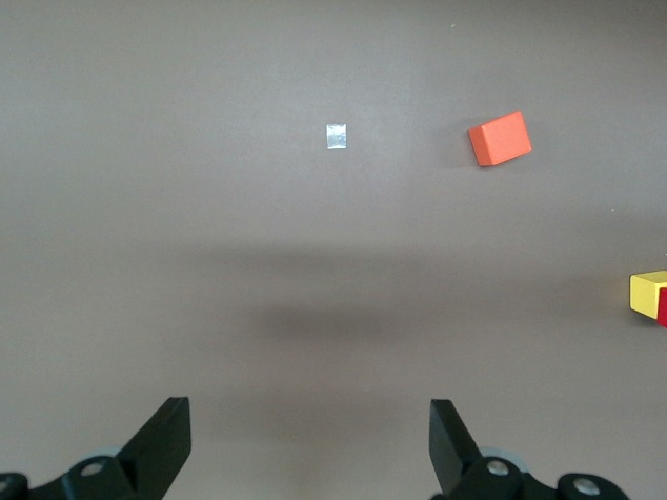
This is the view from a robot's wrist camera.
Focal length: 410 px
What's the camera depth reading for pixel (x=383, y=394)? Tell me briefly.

About 22.9 inches.

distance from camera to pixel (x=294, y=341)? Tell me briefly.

Looks like 22.3 inches.

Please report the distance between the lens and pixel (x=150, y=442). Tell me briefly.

Estimated at 4.7 inches.

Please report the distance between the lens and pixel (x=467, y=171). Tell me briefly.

20.8 inches, roughly.

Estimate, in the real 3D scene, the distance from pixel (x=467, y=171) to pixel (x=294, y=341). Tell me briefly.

12.9 inches or so.

